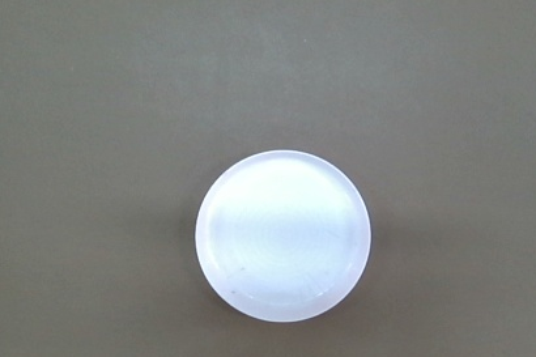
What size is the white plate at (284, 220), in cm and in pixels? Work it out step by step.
Actual size ≈ 18.4 cm
Edge pixels: (196, 236), (370, 236)
Apparent size = 370 − 196 = 174 px
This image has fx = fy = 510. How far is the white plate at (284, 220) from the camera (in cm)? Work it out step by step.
Depth = focal length × actual size ÷ apparent size = 510 × 18.4 ÷ 174 = 53.9 cm
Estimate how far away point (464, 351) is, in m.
0.58
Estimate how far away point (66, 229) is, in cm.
54.7
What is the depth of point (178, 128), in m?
0.53
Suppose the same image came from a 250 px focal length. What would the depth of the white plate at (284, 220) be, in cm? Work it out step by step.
Depth = focal length × actual size ÷ apparent size = 250 × 18.4 ÷ 174 = 26.4 cm
